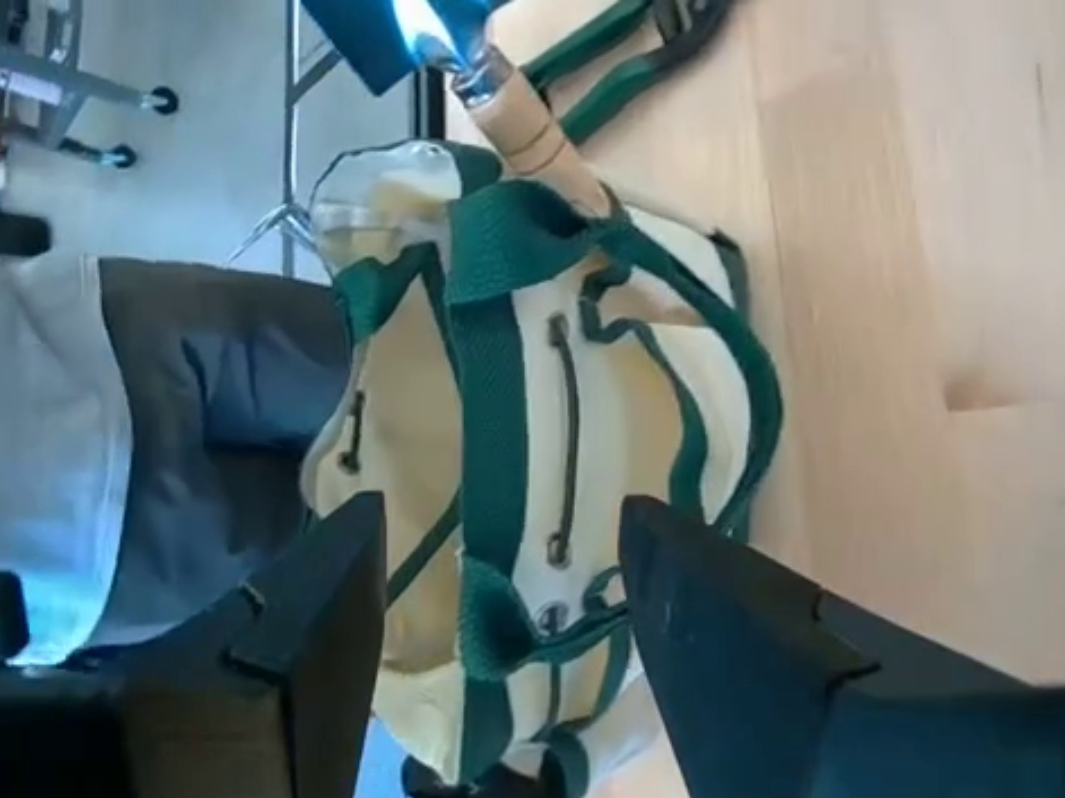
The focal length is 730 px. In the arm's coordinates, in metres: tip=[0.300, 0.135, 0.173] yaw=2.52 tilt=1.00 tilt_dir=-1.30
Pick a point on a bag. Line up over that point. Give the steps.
Bag: at (564, 387)
Where the gripper would land: (938, 539)
Offset right in the picture ≈ -0.047 m
Offset up in the picture ≈ 0.039 m
Picture right, in the arm's axes = (cos(yaw), sin(yaw)) = (cos(2.52), sin(2.52)) = (-0.813, 0.582)
Picture up, in the arm's axes = (-sin(yaw), cos(yaw)) = (-0.582, -0.813)
Move = offset right × picture right + offset up × picture up = -0.047 × (-0.813, 0.582) + 0.039 × (-0.582, -0.813) = (0.016, -0.059) m
Goal = tip + move = (0.300, 0.135) + (0.016, -0.059) = (0.316, 0.076) m
Length of the move = √(0.016² + (-0.059)²) = 0.061 m
Lined up already (within 0.02 m)? 0.061 ≥ 0.02, so no
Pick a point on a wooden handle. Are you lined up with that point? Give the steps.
Wooden handle: at (518, 125)
Where the gripper would land: (938, 539)
Offset right in the picture ≈ -0.038 m
Offset up in the picture ≈ 0.102 m
Picture right, in the arm's axes = (cos(yaw), sin(yaw)) = (cos(2.52), sin(2.52)) = (-0.813, 0.582)
Picture up, in the arm's axes = (-sin(yaw), cos(yaw)) = (-0.582, -0.813)
Move = offset right × picture right + offset up × picture up = -0.038 × (-0.813, 0.582) + 0.102 × (-0.582, -0.813) = (-0.028, -0.105) m
Goal = tip + move = (0.300, 0.135) + (-0.028, -0.105) = (0.272, 0.030) m
Length of the move = √((-0.028)² + (-0.105)²) = 0.109 m
Lined up (within 0.02 m)? 0.109 ≥ 0.02, so no
